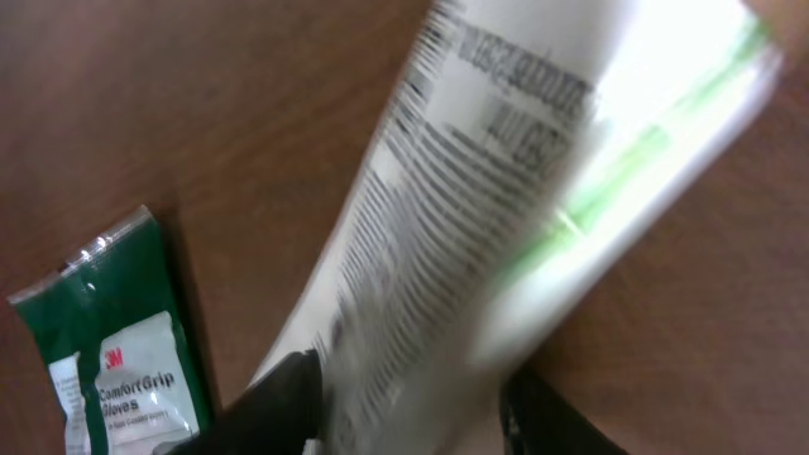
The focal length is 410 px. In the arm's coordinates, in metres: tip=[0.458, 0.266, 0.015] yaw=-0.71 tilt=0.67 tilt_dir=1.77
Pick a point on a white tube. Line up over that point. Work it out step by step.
White tube: pixel (507, 216)
Spot straight below the gripper: (411, 369)
Offset right in the image ≈ 0.022 m
Offset up in the image ≈ 0.037 m
Image right, in the arm's axes = (cos(yaw), sin(yaw)) = (cos(-0.71), sin(-0.71)) = (0.758, -0.652)
Image up, in the arm's axes = (-sin(yaw), cos(yaw)) = (0.652, 0.758)
Move = offset right × image right + offset up × image up = 0.022 × (0.758, -0.652) + 0.037 × (0.652, 0.758) = (0.041, 0.014) m
Target = tip + move = (0.458, 0.266) + (0.041, 0.014) = (0.499, 0.280) m
Distance to move = √(0.041² + 0.014²) = 0.043 m
Already lined up (within 0.02 m)? 0.043 ≥ 0.02, so no
